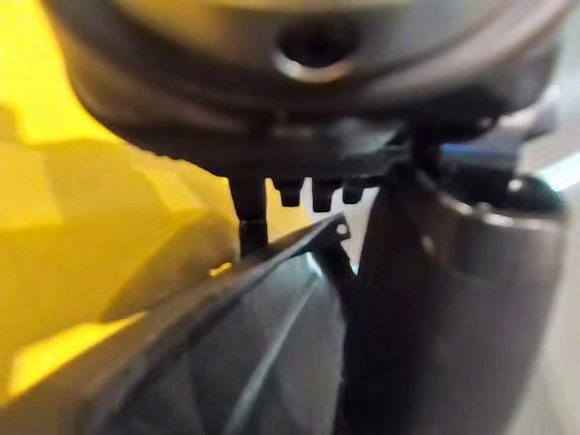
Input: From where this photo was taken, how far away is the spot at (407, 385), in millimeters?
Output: 65 mm
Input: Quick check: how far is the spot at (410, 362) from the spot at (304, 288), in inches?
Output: 1.8 in
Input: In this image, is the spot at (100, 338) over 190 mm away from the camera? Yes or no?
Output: no
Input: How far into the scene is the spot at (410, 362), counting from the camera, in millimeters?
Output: 62 mm
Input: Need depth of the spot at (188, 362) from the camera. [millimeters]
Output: 60 mm
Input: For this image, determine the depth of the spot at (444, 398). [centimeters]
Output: 6.0 cm
